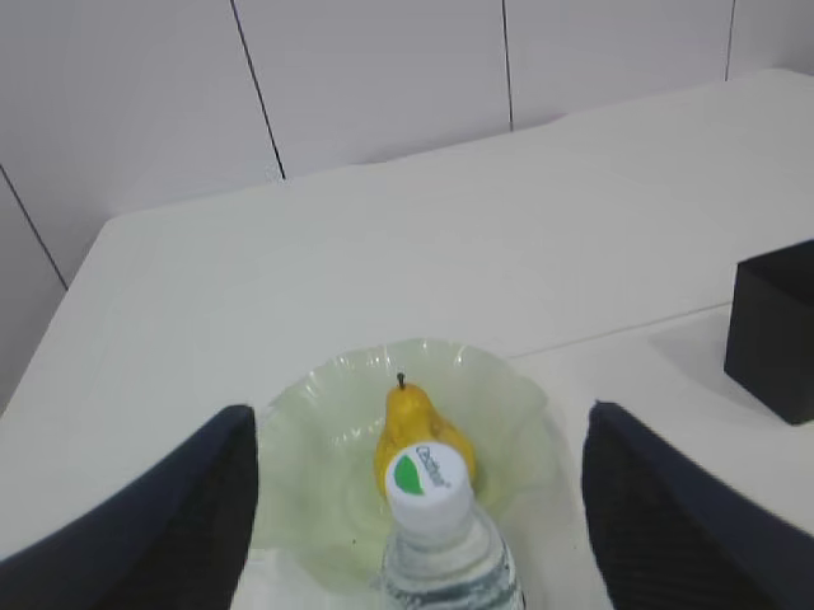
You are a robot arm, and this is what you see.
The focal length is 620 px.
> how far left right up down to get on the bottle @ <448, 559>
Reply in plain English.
Just 0.01 m right and 0.11 m down.
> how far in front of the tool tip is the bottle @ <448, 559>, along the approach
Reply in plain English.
0.09 m ahead.
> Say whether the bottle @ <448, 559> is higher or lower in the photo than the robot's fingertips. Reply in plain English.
In the photo, the bottle @ <448, 559> appears lower than the robot's fingertips.
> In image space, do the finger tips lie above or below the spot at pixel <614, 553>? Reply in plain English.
In the shot, the finger tips are above the spot at pixel <614, 553>.
